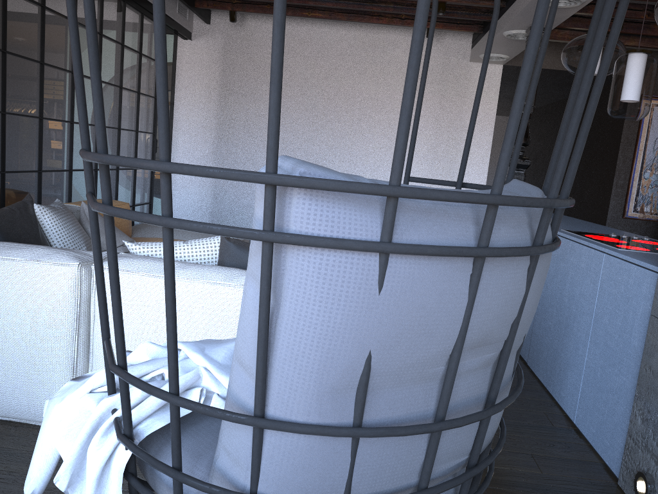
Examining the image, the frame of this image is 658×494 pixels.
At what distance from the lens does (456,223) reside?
2.07 feet

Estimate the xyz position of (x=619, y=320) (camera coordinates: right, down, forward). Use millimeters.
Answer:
(1180, 281, 2317)

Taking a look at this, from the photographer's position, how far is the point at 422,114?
6.93 meters

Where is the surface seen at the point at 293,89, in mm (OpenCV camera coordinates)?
(-437, -1978, 6982)

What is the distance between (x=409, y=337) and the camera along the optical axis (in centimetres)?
62

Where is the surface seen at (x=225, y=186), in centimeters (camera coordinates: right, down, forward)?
(-131, -82, 722)

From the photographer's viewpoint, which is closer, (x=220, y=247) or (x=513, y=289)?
(x=513, y=289)

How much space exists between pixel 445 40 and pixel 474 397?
672cm

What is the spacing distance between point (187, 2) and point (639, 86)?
479 cm

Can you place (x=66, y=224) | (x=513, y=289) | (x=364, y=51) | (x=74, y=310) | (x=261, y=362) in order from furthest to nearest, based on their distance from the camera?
(x=364, y=51)
(x=66, y=224)
(x=74, y=310)
(x=513, y=289)
(x=261, y=362)

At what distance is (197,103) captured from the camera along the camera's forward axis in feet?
23.3

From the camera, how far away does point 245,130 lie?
710 centimetres

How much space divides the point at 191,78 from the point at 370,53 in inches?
87.6

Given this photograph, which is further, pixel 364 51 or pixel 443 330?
pixel 364 51

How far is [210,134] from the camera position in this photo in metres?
7.13

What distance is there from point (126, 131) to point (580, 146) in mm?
5301

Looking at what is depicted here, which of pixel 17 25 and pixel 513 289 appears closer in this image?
pixel 513 289

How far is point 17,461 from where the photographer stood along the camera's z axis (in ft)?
6.31

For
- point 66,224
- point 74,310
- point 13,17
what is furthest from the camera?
point 13,17

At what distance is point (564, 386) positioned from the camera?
9.23ft

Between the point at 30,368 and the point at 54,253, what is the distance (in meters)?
0.43

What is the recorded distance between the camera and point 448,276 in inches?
24.2

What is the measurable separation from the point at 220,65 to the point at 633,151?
5.11 m
